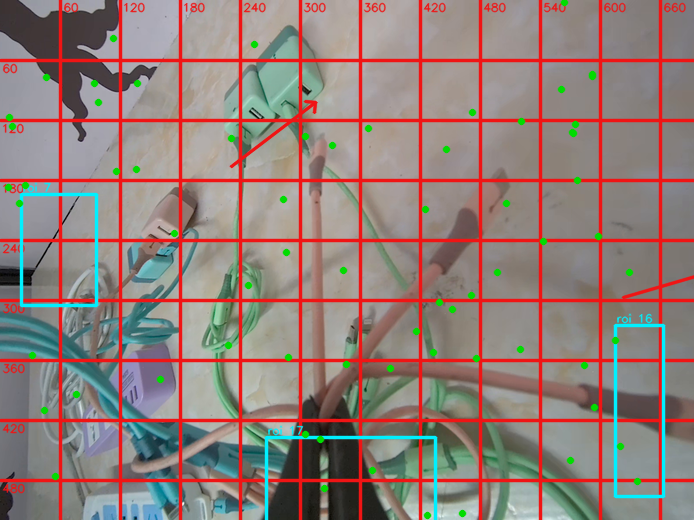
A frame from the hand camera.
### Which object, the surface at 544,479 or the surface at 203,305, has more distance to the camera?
surface at 203,305

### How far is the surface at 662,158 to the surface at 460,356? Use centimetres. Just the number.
11.2

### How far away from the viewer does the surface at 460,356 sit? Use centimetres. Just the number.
15.7

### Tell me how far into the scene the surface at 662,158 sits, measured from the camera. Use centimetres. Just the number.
12.5

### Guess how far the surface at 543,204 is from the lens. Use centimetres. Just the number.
14.3

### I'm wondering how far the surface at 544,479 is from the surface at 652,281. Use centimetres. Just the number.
8.7

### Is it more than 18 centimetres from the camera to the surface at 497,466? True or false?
False.

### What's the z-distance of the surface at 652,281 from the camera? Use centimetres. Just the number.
12.4

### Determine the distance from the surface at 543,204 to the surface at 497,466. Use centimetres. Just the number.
11.4

